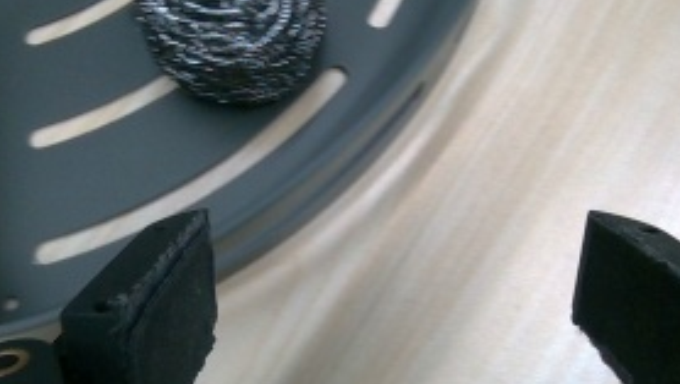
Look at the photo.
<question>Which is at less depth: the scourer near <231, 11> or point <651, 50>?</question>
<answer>The scourer near <231, 11>.</answer>
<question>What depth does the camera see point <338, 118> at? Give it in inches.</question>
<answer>~7.2 inches.</answer>
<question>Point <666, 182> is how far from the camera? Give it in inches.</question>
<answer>~7.0 inches.</answer>
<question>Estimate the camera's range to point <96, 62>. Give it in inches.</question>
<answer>~7.6 inches.</answer>
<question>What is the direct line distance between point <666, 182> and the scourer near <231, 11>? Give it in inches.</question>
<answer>~6.0 inches.</answer>
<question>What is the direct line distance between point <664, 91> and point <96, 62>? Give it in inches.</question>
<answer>~8.0 inches.</answer>
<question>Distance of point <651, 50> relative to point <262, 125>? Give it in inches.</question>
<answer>~5.7 inches.</answer>
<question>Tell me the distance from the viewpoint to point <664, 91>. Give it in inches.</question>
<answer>~7.5 inches.</answer>
